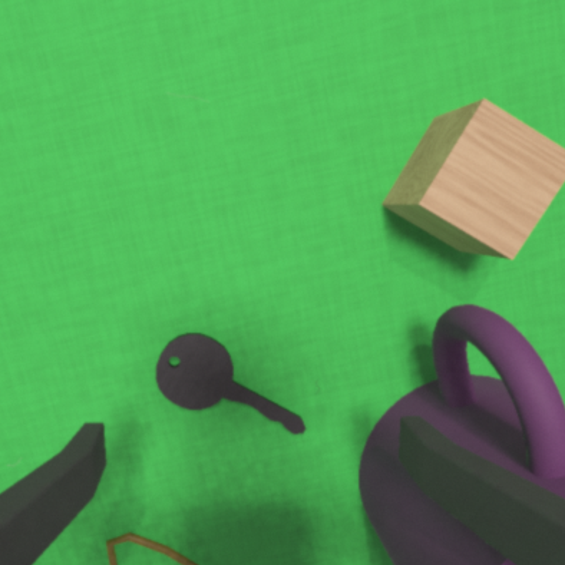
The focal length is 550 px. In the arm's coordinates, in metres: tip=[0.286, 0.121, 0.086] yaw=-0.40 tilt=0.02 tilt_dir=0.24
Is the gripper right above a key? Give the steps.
Key: at (211, 380)
Where the gripper would land: (237, 376)
Gap right in the picture ≈ -0.009 m
Gap up in the picture ≈ -0.001 m
Picture right, in the arm's axes = (cos(yaw), sin(yaw)) = (cos(-0.40), sin(-0.40)) = (0.921, -0.389)
Picture up, in the arm's axes = (-sin(yaw), cos(yaw)) = (0.389, 0.921)
Move = gap right * picture right + gap up * picture up = -0.009 * (0.921, -0.389) + (-0.001) * (0.389, 0.921) = (-0.009, 0.003) m
New position = tip + move = (0.286, 0.121) + (-0.009, 0.003) = (0.277, 0.124) m
Length of the move = sqrt((-0.009)^2 + 0.003^2) = 0.009 m
Lined up (within 0.02 m)? 0.009 < 0.02, so yes
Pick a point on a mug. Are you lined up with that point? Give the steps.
Mug: at (492, 430)
Where the gripper would land: (237, 376)
Gap right in the picture ≈ 0.068 m
Gap up in the picture ≈ -0.005 m
Picture right, in the arm's axes = (cos(yaw), sin(yaw)) = (cos(-0.40), sin(-0.40)) = (0.921, -0.389)
Picture up, in the arm's axes = (-sin(yaw), cos(yaw)) = (0.389, 0.921)
Move = gap right * picture right + gap up * picture up = 0.068 * (0.921, -0.389) + (-0.005) * (0.389, 0.921) = (0.061, -0.031) m
New position = tip + move = (0.286, 0.121) + (0.061, -0.031) = (0.347, 0.090) m
Length of the move = sqrt(0.061^2 + (-0.031)^2) = 0.068 m
Lined up (within 0.02 m)? 0.068 >= 0.02, so no
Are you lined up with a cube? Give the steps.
Cube: at (479, 179)
Where the gripper would land: (237, 376)
Gap right in the picture ≈ 0.065 m
Gap up in the picture ≈ 0.064 m
Picture right, in the arm's axes = (cos(yaw), sin(yaw)) = (cos(-0.40), sin(-0.40)) = (0.921, -0.389)
Picture up, in the arm's axes = (-sin(yaw), cos(yaw)) = (0.389, 0.921)
Move = gap right * picture right + gap up * picture up = 0.065 * (0.921, -0.389) + 0.064 * (0.389, 0.921) = (0.085, 0.034) m
New position = tip + move = (0.286, 0.121) + (0.085, 0.034) = (0.371, 0.155) m
Length of the move = sqrt(0.085^2 + 0.034^2) = 0.092 m
Lined up (within 0.02 m)? 0.092 >= 0.02, so no
